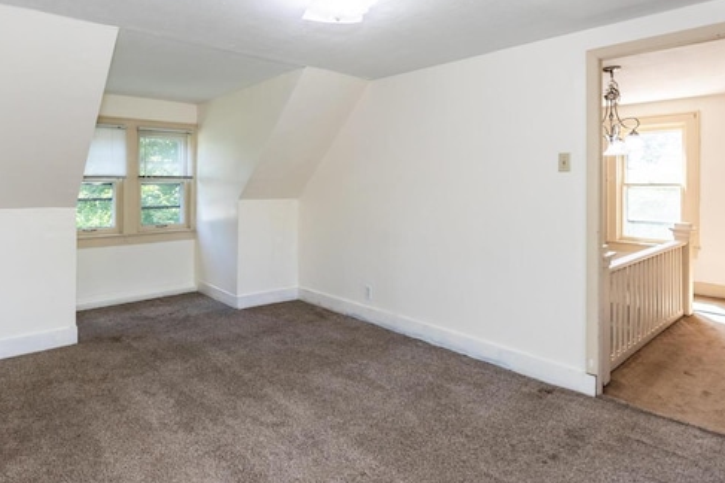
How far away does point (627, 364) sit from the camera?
3465 mm

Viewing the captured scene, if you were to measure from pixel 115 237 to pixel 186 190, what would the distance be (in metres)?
0.93

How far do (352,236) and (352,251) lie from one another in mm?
139

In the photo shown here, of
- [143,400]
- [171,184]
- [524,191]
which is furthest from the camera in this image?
[171,184]

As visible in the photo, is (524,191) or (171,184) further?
(171,184)

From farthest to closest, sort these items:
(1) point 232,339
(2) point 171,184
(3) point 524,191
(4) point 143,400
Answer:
(2) point 171,184 > (1) point 232,339 > (3) point 524,191 > (4) point 143,400

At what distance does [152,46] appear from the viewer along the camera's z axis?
2.94m

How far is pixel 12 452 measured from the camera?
2099mm

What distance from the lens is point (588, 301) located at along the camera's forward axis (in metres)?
2.91

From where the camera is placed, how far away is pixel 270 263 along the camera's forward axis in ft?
15.8

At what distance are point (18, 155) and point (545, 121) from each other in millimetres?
3374

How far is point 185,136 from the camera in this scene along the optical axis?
5062 millimetres

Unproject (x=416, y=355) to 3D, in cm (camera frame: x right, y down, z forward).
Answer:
(37, 81, 346)

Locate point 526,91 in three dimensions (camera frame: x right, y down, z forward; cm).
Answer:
(104, -96, 306)

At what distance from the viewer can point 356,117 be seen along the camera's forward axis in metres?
4.21

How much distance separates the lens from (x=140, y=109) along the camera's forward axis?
182 inches

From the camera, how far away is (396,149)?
3.90m

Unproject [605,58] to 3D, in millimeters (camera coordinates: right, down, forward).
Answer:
(1396, -1060, 2786)

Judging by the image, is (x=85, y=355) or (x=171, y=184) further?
(x=171, y=184)

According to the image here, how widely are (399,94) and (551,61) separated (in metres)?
1.24

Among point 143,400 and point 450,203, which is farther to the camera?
point 450,203

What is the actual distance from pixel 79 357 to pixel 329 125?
2.72 metres

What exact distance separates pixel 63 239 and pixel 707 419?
14.0 feet
